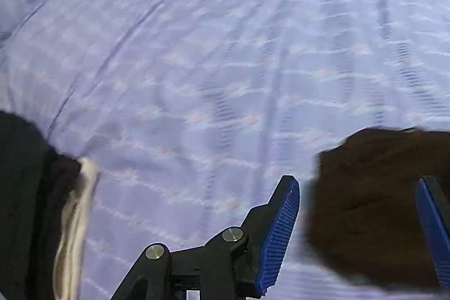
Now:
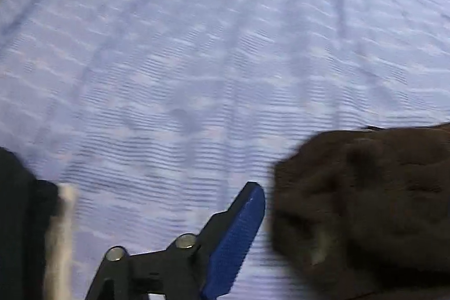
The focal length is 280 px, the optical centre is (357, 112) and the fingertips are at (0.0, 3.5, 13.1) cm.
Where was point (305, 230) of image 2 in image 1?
[343, 226]
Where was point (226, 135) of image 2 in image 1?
[262, 124]
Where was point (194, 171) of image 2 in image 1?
[226, 159]
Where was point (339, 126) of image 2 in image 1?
[380, 125]
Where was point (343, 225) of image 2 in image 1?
[381, 223]
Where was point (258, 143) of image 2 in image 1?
[296, 136]
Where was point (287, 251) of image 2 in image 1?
[322, 247]
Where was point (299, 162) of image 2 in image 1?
[341, 158]
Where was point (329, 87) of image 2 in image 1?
[370, 85]
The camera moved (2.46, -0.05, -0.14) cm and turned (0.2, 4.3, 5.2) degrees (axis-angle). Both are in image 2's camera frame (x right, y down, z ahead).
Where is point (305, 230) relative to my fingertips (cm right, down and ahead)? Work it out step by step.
Same point in image 1: (343, 226)
Lens distortion: too large to triangulate
Estimated depth ≈ 22.6 cm
Right of the camera ≈ -4.5 cm
Down from the camera ≈ 10.3 cm
From the fingertips = (right, down, depth) - fingertips = (-4.5, 10.3, 22.6) - (0.0, 3.5, 13.1) = (-4.5, 6.8, 9.5) cm
Would the fingertips close on that exact spot? no
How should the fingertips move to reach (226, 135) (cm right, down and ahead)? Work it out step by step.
Same point in image 1: (262, 124)
Lens distortion: too large to triangulate
Estimated depth ≈ 31.3 cm
Right of the camera ≈ -15.9 cm
Down from the camera ≈ 2.8 cm
From the fingertips = (right, down, depth) - fingertips = (-15.9, 2.8, 31.3) - (0.0, 3.5, 13.1) = (-15.9, -0.7, 18.2) cm
Would the fingertips close on that exact spot? no
